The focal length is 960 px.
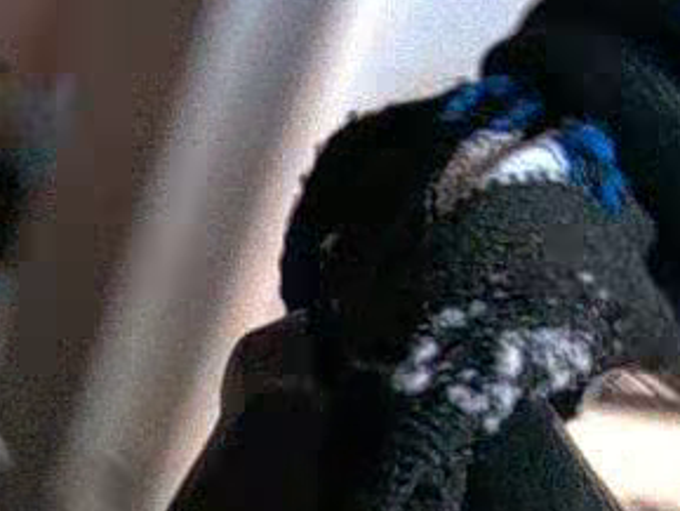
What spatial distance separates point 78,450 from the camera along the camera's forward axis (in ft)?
1.254

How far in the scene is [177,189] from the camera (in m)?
0.358

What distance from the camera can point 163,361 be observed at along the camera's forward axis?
37.9 centimetres

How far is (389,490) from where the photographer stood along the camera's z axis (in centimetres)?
5.9

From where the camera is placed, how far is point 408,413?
0.062 m

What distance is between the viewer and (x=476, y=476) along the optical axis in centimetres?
6.2

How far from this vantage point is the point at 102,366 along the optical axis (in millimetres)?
374

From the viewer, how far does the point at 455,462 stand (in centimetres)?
6.1

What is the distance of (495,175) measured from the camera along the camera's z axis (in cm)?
7.5
